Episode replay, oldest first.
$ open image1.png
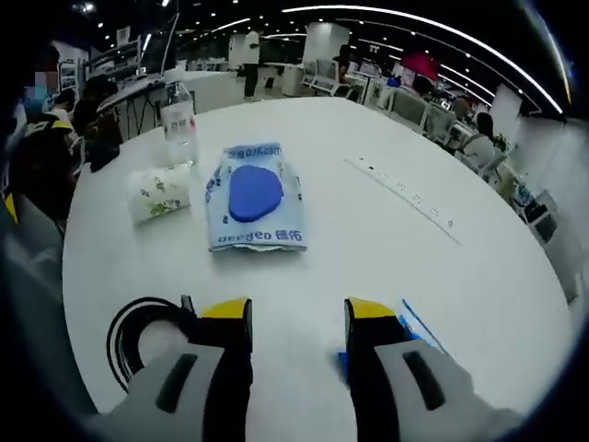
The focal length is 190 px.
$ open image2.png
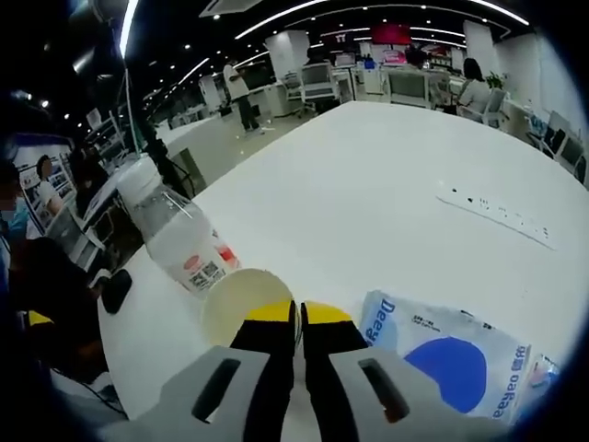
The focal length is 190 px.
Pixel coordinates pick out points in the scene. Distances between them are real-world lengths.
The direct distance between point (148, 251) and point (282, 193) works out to 254 mm.
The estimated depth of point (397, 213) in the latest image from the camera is 248 mm.
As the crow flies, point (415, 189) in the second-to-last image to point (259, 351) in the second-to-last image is 395 mm.
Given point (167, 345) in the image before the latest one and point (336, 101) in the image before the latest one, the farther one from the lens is point (336, 101) in the image before the latest one.
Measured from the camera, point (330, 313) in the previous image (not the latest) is 172 mm away.
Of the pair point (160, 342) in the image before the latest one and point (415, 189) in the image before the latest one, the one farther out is point (415, 189) in the image before the latest one.
